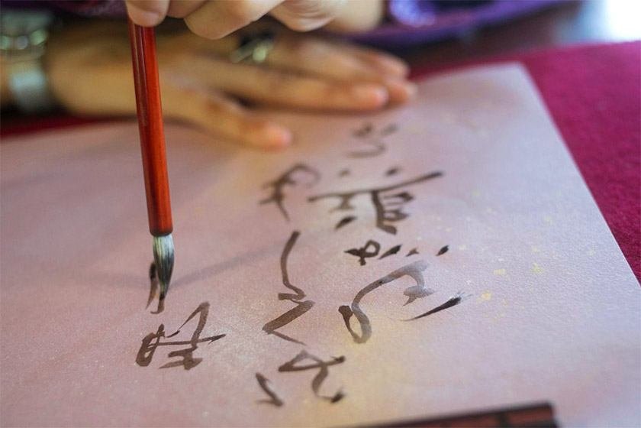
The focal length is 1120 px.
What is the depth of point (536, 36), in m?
0.47
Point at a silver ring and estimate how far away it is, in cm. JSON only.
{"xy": [253, 49], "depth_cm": 46.8}
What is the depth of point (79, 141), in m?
0.43
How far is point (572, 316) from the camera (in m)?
0.32
